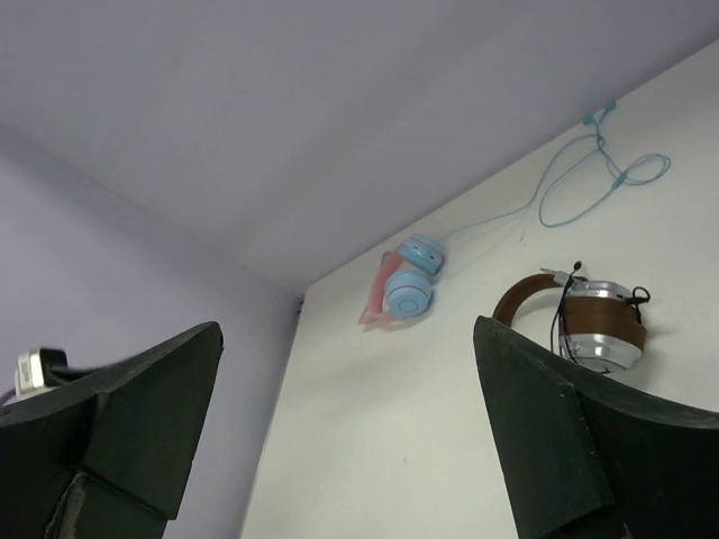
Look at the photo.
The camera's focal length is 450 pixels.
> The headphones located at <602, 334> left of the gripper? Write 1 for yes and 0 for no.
0
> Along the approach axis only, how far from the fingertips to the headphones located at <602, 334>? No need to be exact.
16 cm
